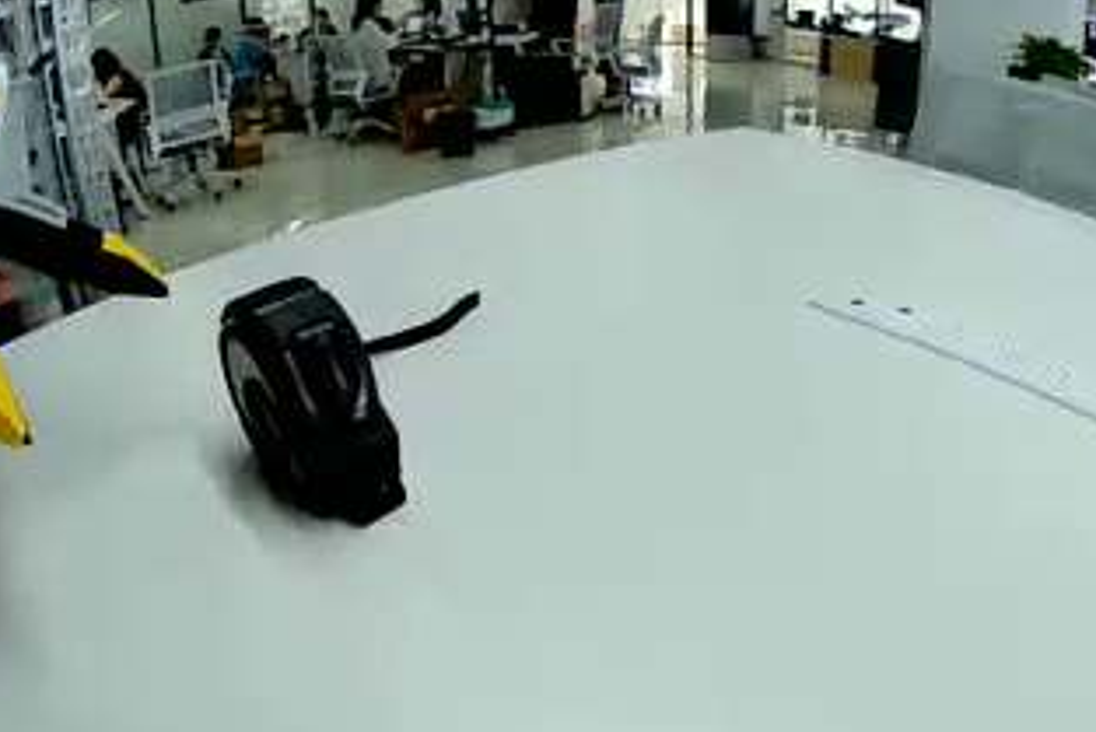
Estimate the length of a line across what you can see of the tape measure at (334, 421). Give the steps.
Physical span ≈ 8.4 cm
Opposite edges: (325, 517), (346, 315)
Span in pixels = √((346 - 325)² + (517 - 315)²) = 203 px
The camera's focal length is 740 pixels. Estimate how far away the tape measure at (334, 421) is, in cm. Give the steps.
Depth = focal length · physical span / span in pixels = 740 · 8.4 / 203 = 30.6 cm
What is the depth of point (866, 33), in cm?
483.5
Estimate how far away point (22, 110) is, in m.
0.892
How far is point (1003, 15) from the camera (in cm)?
358.2
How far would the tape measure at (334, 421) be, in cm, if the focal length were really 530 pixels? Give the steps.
Depth = focal length · physical span / span in pixels = 530 · 8.4 / 203 = 21.9 cm
